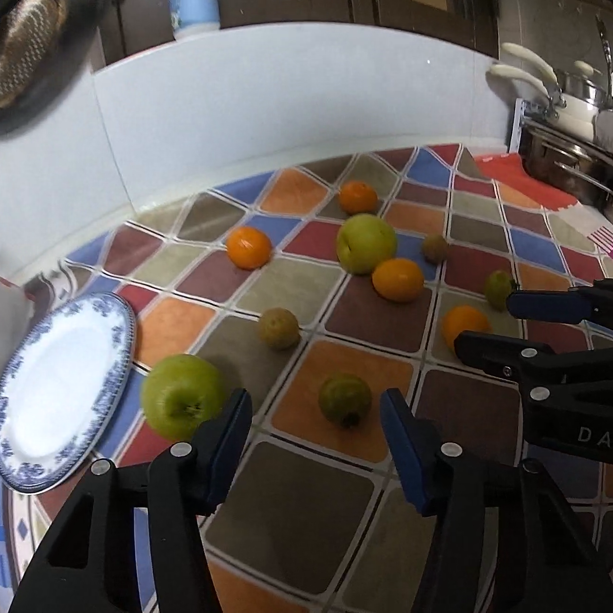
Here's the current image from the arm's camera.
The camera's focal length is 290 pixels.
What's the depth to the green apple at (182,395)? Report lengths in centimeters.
13.1 cm
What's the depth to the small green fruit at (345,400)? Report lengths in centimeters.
14.1 cm
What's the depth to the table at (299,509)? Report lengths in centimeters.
12.4 cm
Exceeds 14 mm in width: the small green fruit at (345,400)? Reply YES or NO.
YES
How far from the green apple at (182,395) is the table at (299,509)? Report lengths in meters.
0.082 m
